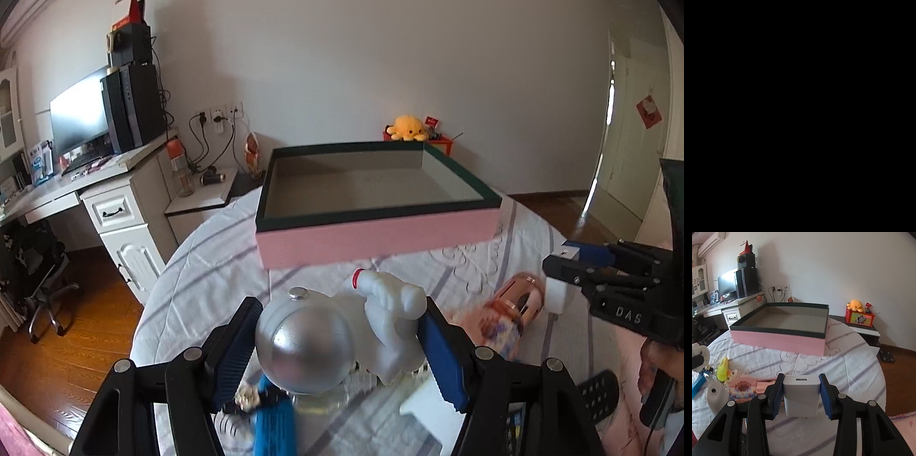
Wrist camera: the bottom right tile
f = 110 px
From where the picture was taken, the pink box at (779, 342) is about 24 centimetres away.
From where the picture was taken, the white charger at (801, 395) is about 10 centimetres away.
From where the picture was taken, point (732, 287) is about 112 centimetres away.
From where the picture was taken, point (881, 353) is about 125 centimetres away.
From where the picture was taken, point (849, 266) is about 90 centimetres away.
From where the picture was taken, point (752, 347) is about 27 centimetres away.
